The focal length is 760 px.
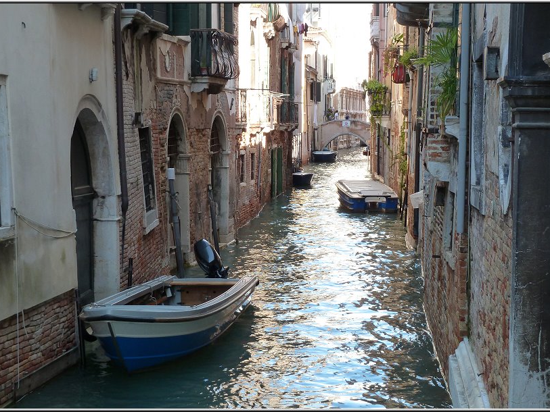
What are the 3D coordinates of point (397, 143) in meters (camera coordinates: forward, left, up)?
(23.42, -3.78, 1.93)

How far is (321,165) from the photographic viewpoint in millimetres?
44365

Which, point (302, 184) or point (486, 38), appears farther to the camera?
point (302, 184)

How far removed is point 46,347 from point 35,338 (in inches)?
11.2

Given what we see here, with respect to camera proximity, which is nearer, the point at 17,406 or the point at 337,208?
the point at 17,406

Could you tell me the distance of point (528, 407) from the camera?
4.20 metres

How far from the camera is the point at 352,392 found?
24.3 feet

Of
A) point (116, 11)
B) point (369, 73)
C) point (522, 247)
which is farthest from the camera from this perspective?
point (369, 73)

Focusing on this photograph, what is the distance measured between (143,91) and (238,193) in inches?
304

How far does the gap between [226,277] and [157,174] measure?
2.06 m

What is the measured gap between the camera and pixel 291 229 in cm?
1833

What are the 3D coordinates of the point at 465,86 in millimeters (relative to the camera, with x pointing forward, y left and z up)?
(6443, -1620, 1019)

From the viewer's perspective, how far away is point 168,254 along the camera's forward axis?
479 inches

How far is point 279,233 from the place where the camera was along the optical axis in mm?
17750

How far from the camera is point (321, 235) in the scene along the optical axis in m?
17.4

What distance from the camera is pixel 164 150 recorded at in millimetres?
11663

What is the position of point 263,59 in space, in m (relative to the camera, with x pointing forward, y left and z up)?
(21.61, 0.33, 4.17)

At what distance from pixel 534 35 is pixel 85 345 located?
592 cm

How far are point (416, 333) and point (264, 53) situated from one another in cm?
1382

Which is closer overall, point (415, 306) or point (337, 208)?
point (415, 306)

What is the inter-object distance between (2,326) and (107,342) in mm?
1214

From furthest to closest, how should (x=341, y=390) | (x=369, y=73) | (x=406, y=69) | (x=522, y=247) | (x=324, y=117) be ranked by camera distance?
(x=324, y=117) > (x=369, y=73) > (x=406, y=69) > (x=341, y=390) > (x=522, y=247)

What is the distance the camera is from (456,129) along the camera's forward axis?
6.72 metres
